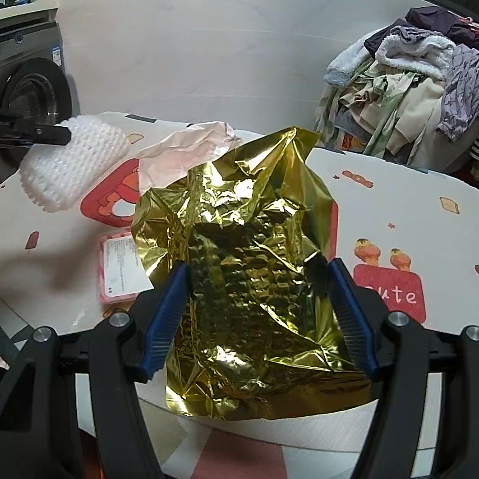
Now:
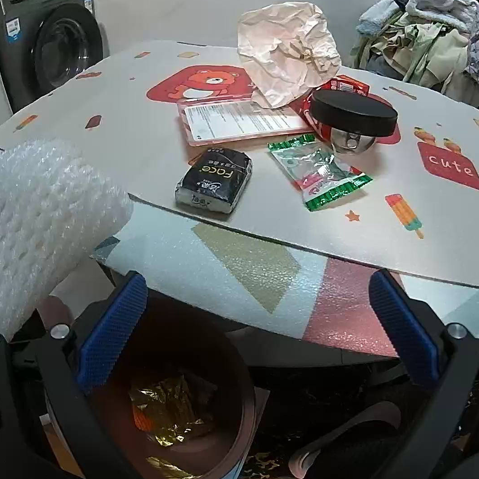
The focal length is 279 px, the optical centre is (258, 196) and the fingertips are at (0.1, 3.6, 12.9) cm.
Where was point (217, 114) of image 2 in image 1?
[131, 253]
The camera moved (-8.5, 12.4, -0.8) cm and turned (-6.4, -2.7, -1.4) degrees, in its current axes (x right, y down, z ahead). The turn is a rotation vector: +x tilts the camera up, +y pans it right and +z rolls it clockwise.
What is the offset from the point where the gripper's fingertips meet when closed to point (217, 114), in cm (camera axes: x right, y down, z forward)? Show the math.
In image 1: (131, 253)
Lens distortion: too large to triangulate
Depth by eye ≈ 31.2 cm
Right of the camera ≈ -4.9 cm
Down from the camera ≈ -9.6 cm
From the fingertips = (right, down, depth) - fingertips = (-4.9, -9.6, 31.2) - (0.1, 3.6, 12.9) = (-5.0, -13.2, 18.3) cm
Is that point where the fingertips would close? no
